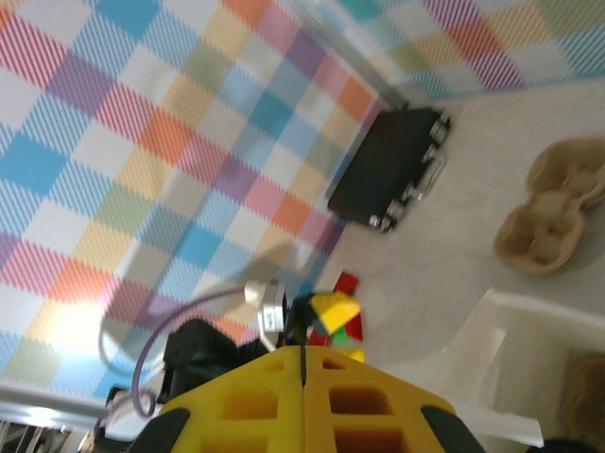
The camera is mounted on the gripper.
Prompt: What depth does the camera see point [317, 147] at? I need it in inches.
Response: 37.4 in, roughly.

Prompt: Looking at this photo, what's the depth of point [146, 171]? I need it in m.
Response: Approximately 0.764 m.

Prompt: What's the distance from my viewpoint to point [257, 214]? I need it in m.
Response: 0.902 m.

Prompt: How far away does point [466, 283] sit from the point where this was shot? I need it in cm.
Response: Depth: 62.5 cm.

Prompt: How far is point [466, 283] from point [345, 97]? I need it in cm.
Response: Roughly 57.3 cm in a straight line.

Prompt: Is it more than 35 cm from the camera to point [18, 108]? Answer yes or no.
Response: Yes

